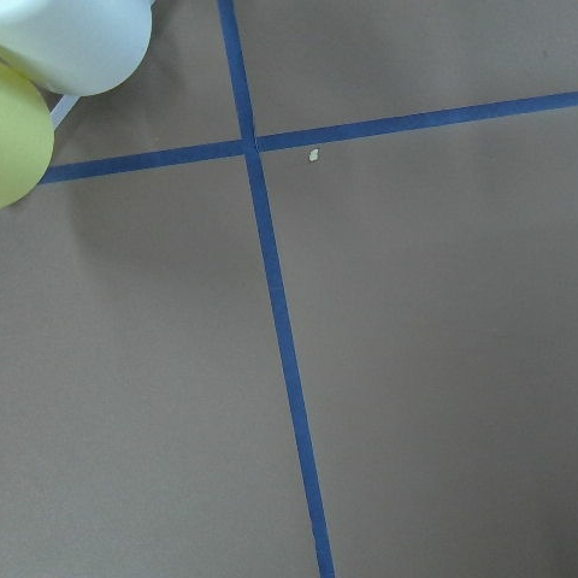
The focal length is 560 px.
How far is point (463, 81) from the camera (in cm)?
37.6
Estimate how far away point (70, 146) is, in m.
0.350
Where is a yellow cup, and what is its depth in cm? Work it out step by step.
Location: (16, 133)
Edge pixels: (15, 72), (15, 201)
Apparent size = 201 - 72 = 129 px
Actual size ~ 5.9 cm
Distance = focal length * actual size / apparent size = 560 * 5.9 / 129 = 25.6 cm
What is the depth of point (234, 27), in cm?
35.8
